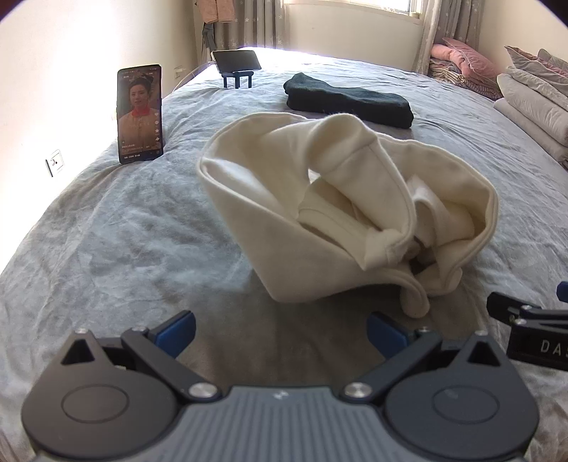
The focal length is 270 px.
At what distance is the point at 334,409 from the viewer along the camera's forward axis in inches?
2.10

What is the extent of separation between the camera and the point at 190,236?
0.25 m

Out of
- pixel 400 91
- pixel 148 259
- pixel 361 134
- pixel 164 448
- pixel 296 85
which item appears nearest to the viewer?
pixel 164 448

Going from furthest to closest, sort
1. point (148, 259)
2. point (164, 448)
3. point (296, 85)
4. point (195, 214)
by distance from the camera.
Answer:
point (296, 85), point (195, 214), point (148, 259), point (164, 448)

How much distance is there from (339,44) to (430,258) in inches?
98.75

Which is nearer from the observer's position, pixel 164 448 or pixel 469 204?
pixel 164 448

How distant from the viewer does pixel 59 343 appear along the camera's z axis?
148 mm

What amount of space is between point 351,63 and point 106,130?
1319 mm

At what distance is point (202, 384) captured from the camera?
63 millimetres

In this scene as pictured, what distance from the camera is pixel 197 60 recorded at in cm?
190.8

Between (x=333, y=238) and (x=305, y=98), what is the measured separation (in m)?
0.45

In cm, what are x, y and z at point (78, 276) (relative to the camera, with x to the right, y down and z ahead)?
(-19.0, 2.4, 19.8)

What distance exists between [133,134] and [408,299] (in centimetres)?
43.4

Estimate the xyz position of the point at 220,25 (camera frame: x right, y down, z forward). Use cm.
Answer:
(-50.8, -192.1, 161.5)

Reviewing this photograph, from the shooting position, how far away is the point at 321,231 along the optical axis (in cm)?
16.3

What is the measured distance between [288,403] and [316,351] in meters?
0.13

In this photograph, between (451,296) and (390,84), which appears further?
(390,84)

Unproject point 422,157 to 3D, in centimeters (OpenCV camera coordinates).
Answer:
(9.6, -6.3, 15.3)

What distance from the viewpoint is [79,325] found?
0.17 metres

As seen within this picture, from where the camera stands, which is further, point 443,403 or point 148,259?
point 148,259

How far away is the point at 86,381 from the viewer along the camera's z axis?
2.08 inches

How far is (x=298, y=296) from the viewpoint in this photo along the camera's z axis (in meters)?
0.17

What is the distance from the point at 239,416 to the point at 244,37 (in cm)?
255.1
